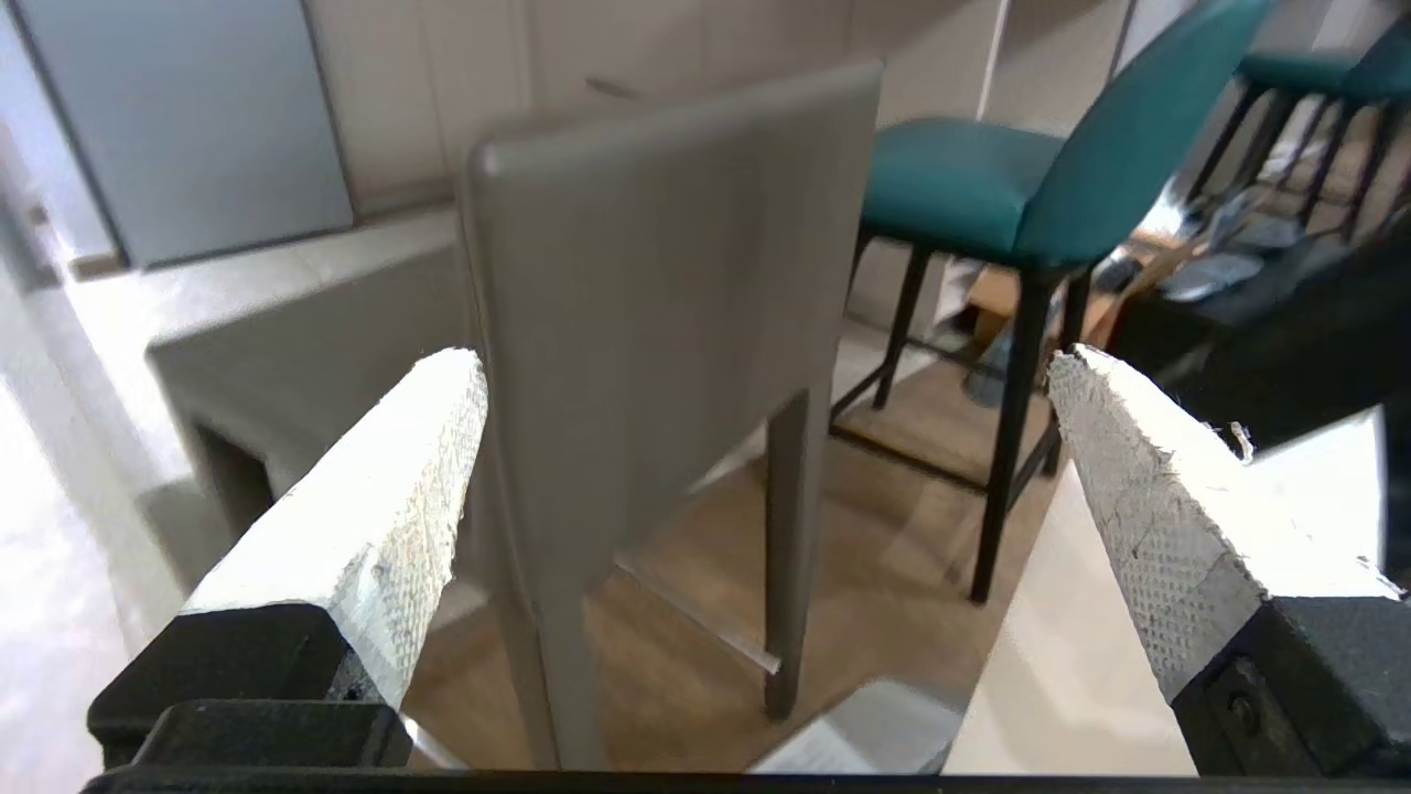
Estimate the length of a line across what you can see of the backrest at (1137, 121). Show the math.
Real size ≈ 11.2 cm
Opposite edges: (1100, 95), (1184, 154)
Size in the image = √((1184 − 1100)² + (154 − 95)²) = 103 px
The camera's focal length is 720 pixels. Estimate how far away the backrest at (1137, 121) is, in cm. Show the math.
Distance from the camera = focal length × real size / size in the image = 720 × 11.2 / 103 = 78.3 cm
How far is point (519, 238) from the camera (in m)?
0.278
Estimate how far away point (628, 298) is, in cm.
33.7
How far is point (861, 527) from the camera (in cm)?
122.3
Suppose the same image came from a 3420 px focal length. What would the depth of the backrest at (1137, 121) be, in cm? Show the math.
Distance from the camera = focal length × real size / size in the image = 3420 × 11.2 / 103 = 371.9 cm
